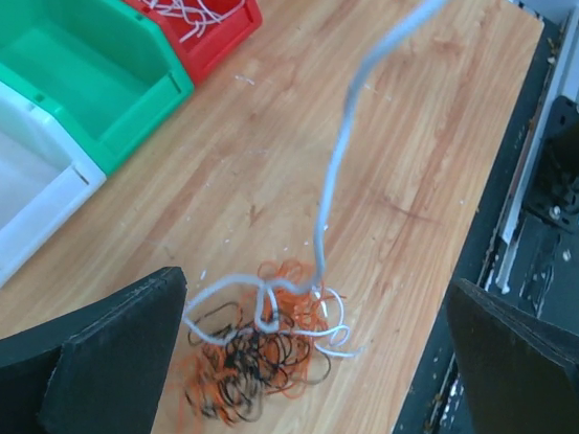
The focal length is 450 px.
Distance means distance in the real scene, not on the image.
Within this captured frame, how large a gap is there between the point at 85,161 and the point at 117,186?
50 mm

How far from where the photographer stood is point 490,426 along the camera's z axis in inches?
4.11

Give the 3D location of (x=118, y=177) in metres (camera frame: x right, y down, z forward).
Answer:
(-0.154, -0.036, 0.420)

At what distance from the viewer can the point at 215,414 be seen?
1.181 ft

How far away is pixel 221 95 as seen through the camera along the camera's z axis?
479 mm

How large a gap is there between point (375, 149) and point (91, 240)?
0.297 metres

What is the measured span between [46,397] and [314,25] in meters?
0.541

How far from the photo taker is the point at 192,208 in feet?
1.389

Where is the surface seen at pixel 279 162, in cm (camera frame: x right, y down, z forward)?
(-1.0, -5.5, 46.2)

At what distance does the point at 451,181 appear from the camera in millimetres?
499

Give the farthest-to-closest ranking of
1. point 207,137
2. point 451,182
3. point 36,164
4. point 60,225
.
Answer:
point 451,182, point 207,137, point 36,164, point 60,225

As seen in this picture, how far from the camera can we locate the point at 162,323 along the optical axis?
0.430 feet

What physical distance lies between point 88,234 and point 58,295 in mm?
55

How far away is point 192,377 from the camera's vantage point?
368 millimetres

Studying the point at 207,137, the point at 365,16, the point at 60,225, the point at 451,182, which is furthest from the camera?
the point at 365,16

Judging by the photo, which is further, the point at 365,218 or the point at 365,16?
the point at 365,16

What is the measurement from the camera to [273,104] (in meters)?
0.488

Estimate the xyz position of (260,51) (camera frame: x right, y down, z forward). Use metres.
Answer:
(-0.032, -0.185, 0.512)

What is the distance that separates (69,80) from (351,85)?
0.949 ft

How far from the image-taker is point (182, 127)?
45.4 centimetres

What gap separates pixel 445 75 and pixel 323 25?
0.165 meters

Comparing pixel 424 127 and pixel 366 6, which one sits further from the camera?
pixel 366 6

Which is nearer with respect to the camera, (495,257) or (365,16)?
(495,257)
